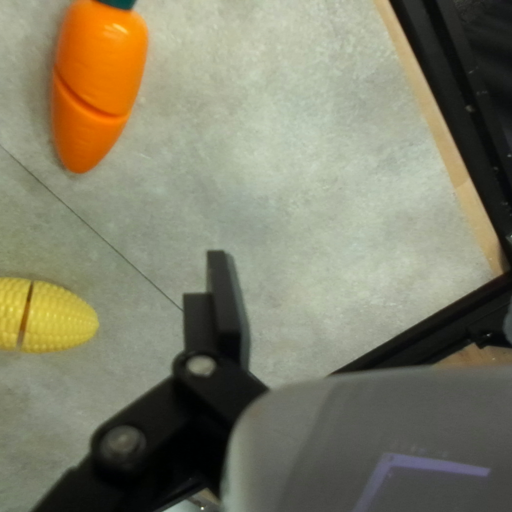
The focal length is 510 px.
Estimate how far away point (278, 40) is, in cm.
22.1
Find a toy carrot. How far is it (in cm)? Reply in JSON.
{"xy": [103, 43], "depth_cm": 18.5}
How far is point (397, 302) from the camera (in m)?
0.320
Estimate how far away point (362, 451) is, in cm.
7.0
